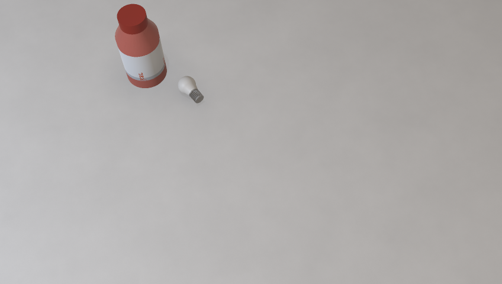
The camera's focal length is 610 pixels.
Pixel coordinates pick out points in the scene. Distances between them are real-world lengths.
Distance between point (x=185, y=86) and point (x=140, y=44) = 0.07 metres
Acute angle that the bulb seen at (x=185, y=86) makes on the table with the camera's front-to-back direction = 36 degrees
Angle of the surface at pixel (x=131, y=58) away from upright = 0 degrees
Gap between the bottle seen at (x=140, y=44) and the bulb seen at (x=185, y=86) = 0.02 metres
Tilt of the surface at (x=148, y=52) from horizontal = 90 degrees
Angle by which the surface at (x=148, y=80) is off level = 89 degrees
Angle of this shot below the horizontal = 61 degrees
